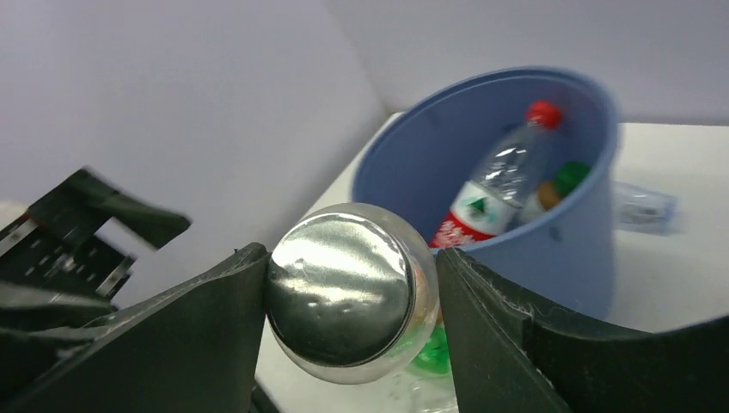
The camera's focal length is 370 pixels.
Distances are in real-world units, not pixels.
Pixel 306,131 and pixel 377,331 are 85 cm apart.
Along the camera's viewing axis, pixel 306,131 is 93 cm out.
The camera sees pixel 377,331 at a depth of 12 cm.
Pixel 74,191 sits 33 cm from the camera.
Between pixel 697,27 and pixel 601,268, the nearer to the camera turns out to be pixel 601,268.
Taking pixel 525,227 as the reference, pixel 82,268 is farther away by 8 cm.
